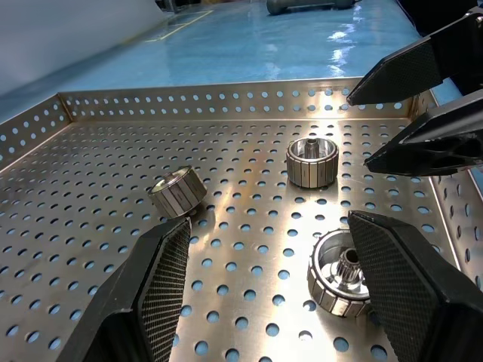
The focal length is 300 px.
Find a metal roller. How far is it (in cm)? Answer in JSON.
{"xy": [179, 190], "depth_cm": 19.9}
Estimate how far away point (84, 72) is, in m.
0.581
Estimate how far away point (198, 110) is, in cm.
33.3
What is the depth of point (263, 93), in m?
0.299
